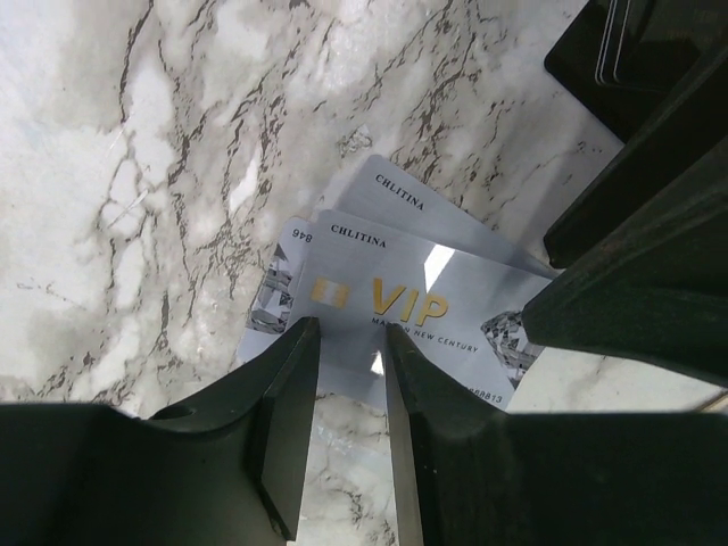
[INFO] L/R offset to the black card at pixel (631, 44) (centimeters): right by 8.7
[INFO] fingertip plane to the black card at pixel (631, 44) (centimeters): 6.0
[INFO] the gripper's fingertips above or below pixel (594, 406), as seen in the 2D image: above
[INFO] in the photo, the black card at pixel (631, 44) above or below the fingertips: above
